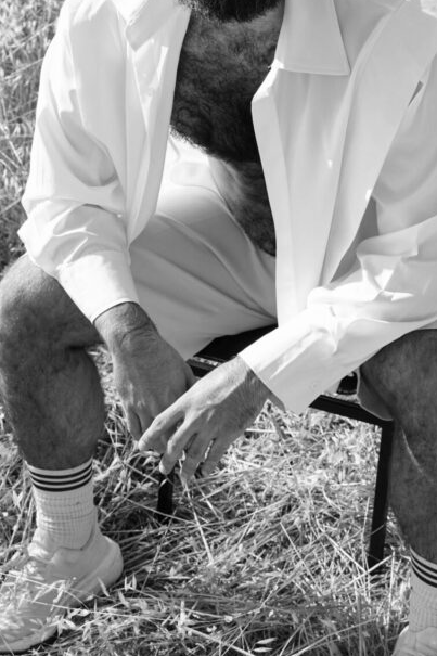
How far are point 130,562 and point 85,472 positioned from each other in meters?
0.33

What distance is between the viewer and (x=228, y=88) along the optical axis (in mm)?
2842

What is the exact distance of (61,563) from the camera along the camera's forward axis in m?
3.01

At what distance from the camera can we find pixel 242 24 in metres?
2.75

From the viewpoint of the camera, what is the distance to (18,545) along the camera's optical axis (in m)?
3.14

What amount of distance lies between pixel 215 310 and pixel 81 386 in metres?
0.35

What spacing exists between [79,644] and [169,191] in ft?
3.50

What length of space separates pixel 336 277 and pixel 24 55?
6.19 feet

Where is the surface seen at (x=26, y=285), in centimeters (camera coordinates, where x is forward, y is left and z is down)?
(278, 42, -9)

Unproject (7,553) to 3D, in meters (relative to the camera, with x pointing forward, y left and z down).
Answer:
(3.20, 0.52, 0.56)

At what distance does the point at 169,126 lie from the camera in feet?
9.51

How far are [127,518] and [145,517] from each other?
5 cm

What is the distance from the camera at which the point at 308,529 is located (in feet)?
10.3

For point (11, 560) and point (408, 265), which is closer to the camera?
point (408, 265)

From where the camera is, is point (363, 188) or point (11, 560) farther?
point (11, 560)

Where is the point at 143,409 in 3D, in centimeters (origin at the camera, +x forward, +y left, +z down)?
(259, 15, 16)

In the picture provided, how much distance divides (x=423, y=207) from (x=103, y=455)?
4.29 feet

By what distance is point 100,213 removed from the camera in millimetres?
2796

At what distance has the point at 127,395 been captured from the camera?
261 centimetres

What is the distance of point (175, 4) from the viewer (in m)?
2.72
